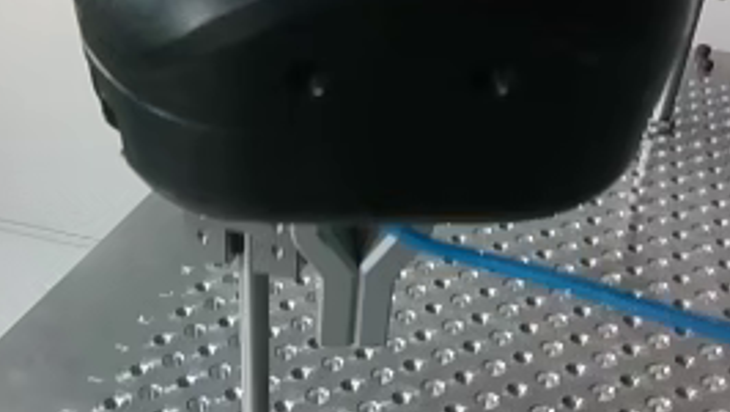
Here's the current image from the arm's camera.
Query: Depth estimate for the thin metal post at <256, 391>, please. Give it in cm.
Result: 22.8
Query: Depth estimate for the spot at pixel <193, 270>, please. Give it in cm.
Result: 37.8
Query: Depth estimate for the spot at pixel <12, 64>, please. Give it in cm.
Result: 141.3
Query: Depth estimate for the spot at pixel <122, 196>, please. Give it in cm.
Result: 149.8
Query: Depth estimate for the spot at pixel <681, 270>, please. Give it in cm.
Result: 40.2
